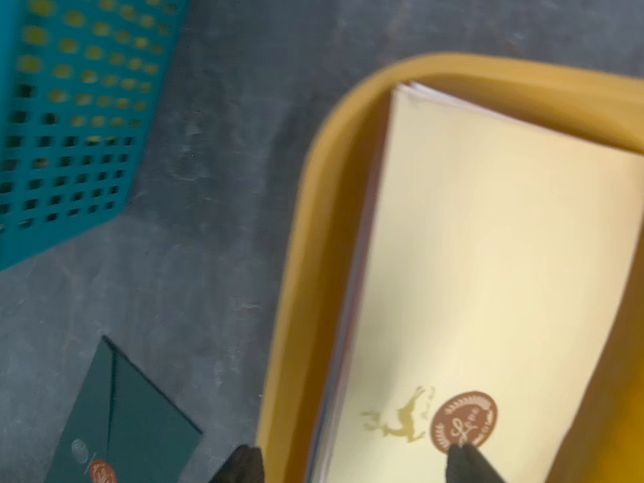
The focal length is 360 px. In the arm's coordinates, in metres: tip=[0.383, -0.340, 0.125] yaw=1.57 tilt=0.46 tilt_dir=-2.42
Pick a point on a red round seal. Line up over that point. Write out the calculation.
Red round seal: pixel (103, 476)
Where the gripper would land: (376, 406)
Error right in the image: about -0.262 m
Error up in the image: about -0.152 m
Image right, in the arm's axes = (cos(yaw), sin(yaw)) = (cos(1.57), sin(1.57)) = (0.001, 1.000)
Image up, in the arm's axes = (-sin(yaw), cos(yaw)) = (-1.000, 0.001)
Move = error right * image right + error up * image up = -0.262 * (0.001, 1.000) + (-0.152) * (-1.000, 0.001) = (0.152, -0.262) m
Goal = tip + move = (0.383, -0.340) + (0.152, -0.262) = (0.535, -0.602) m
Distance to move = sqrt(0.152^2 + (-0.262)^2) = 0.303 m
Lined up already (within 0.02 m)? 0.303 >= 0.02, so no
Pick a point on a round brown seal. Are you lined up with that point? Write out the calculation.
Round brown seal: pixel (465, 418)
Where the gripper would land: (376, 406)
Error right in the image: about 0.028 m
Error up in the image: about -0.011 m
Image right, in the arm's axes = (cos(yaw), sin(yaw)) = (cos(1.57), sin(1.57)) = (0.001, 1.000)
Image up, in the arm's axes = (-sin(yaw), cos(yaw)) = (-1.000, 0.001)
Move = error right * image right + error up * image up = 0.028 * (0.001, 1.000) + (-0.011) * (-1.000, 0.001) = (0.011, 0.028) m
Goal = tip + move = (0.383, -0.340) + (0.011, 0.028) = (0.394, -0.312) m
Distance to move = sqrt(0.011^2 + 0.028^2) = 0.030 m
Lined up (within 0.02 m)? 0.030 >= 0.02, so no
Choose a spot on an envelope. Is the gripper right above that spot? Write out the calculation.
Envelope: pixel (129, 440)
Where the gripper would land: (376, 406)
Error right in the image: about -0.227 m
Error up in the image: about -0.113 m
Image right, in the arm's axes = (cos(yaw), sin(yaw)) = (cos(1.57), sin(1.57)) = (0.001, 1.000)
Image up, in the arm's axes = (-sin(yaw), cos(yaw)) = (-1.000, 0.001)
Move = error right * image right + error up * image up = -0.227 * (0.001, 1.000) + (-0.113) * (-1.000, 0.001) = (0.113, -0.227) m
Goal = tip + move = (0.383, -0.340) + (0.113, -0.227) = (0.496, -0.567) m
Distance to move = sqrt(0.113^2 + (-0.227)^2) = 0.254 m
Lined up (within 0.02 m)? 0.254 >= 0.02, so no
